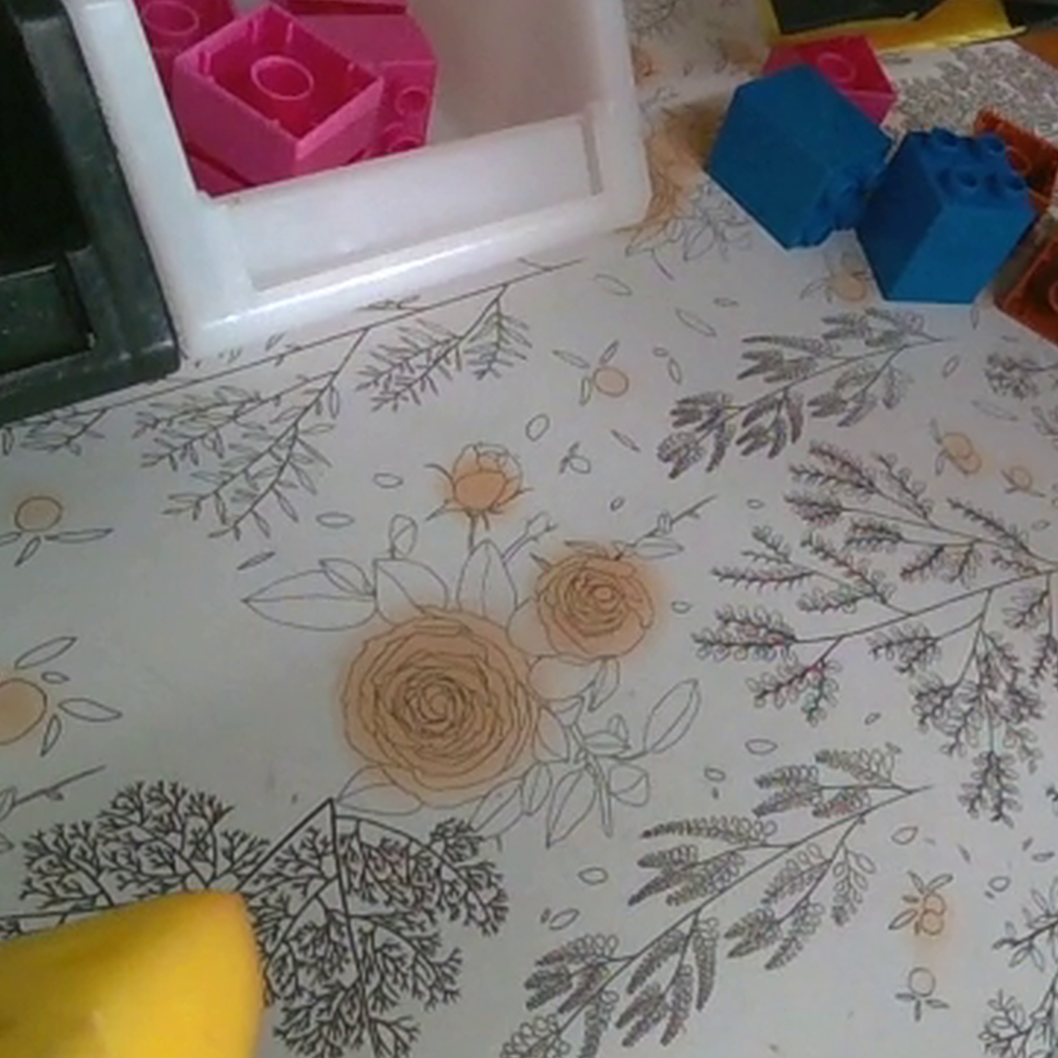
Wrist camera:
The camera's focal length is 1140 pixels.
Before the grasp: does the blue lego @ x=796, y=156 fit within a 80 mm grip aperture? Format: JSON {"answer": true}
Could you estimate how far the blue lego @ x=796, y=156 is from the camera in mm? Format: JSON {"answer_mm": 324}
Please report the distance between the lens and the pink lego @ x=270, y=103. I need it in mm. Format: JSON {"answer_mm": 242}
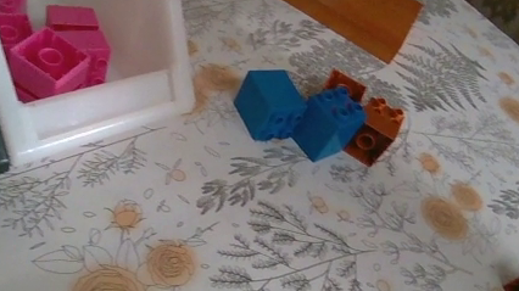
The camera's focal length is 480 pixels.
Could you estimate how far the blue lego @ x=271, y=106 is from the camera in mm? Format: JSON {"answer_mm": 324}
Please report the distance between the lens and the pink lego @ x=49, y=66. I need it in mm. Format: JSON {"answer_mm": 259}
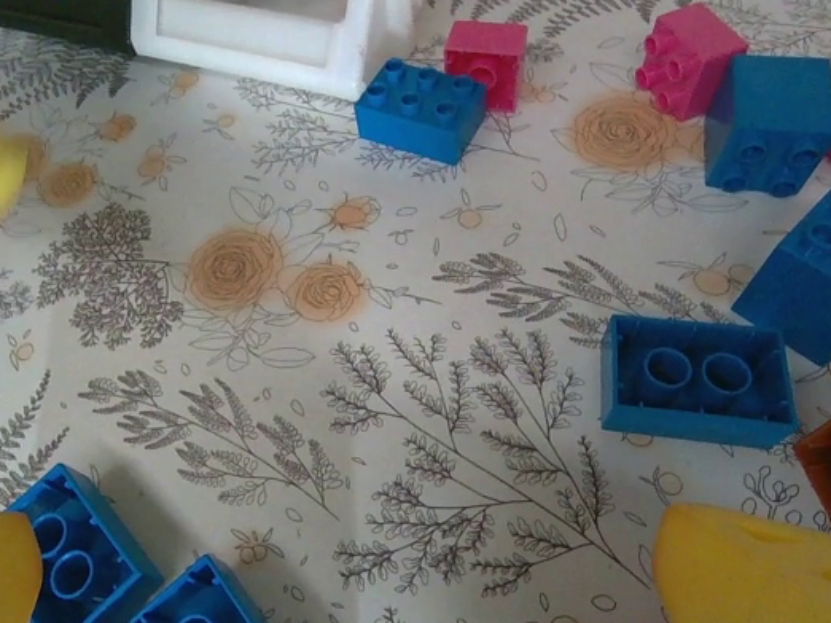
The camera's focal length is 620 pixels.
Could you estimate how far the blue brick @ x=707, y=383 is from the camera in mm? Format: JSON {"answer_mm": 180}
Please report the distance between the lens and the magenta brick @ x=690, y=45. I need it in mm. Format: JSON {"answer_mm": 236}
